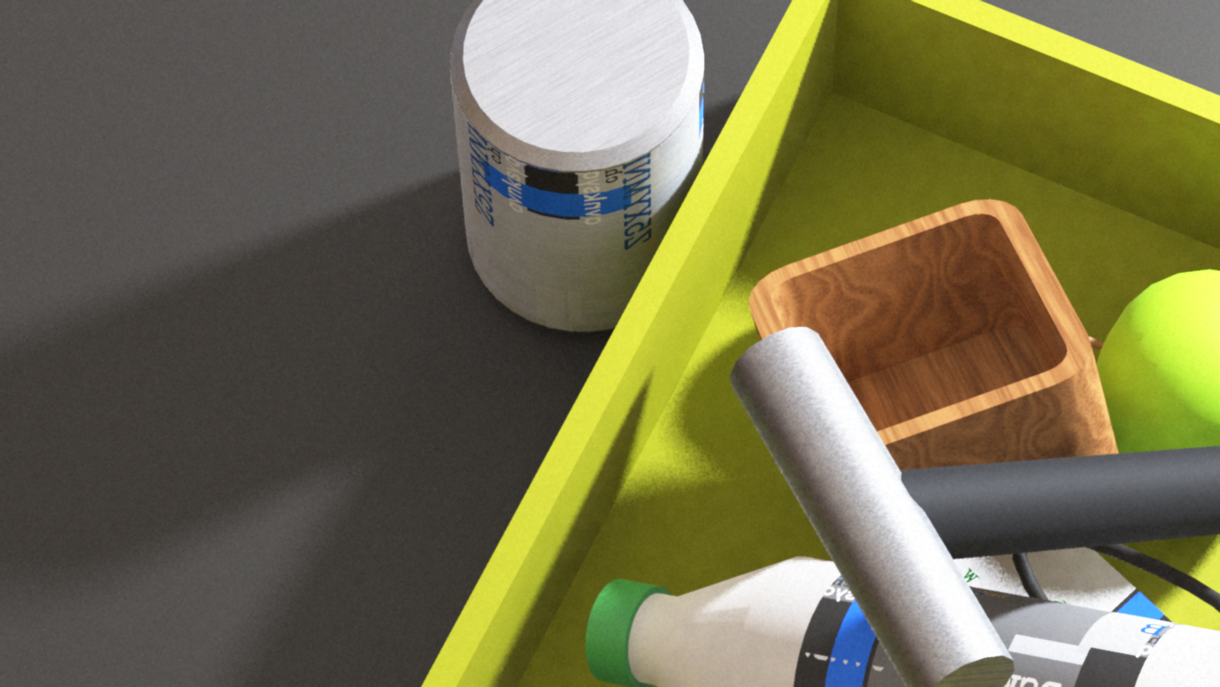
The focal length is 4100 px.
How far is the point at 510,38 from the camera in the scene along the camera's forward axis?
1.20m

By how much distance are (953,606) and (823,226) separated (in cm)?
27.4

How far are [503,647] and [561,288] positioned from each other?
0.12m

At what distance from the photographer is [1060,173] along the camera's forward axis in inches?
50.66

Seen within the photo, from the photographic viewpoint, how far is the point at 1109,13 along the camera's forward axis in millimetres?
1324

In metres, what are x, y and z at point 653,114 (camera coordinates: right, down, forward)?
(0.012, -0.066, 1.183)

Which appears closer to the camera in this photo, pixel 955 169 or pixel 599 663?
pixel 599 663

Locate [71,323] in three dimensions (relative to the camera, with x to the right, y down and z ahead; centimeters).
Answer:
(-16.8, -0.6, 127.9)

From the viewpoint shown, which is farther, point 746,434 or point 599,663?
point 746,434

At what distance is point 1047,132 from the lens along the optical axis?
126.9 centimetres

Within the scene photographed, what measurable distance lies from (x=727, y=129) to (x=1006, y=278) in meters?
0.09

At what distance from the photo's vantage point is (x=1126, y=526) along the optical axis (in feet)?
3.63

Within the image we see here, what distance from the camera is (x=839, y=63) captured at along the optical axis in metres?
1.29

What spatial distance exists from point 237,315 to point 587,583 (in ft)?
0.47

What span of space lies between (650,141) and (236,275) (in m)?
0.17

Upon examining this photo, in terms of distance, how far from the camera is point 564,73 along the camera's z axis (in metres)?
1.19

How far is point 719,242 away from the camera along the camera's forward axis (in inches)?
48.72

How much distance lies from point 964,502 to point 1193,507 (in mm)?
84

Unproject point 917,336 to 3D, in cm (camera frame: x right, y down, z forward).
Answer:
(9.2, -0.2, 122.4)

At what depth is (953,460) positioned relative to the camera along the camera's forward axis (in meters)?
1.14
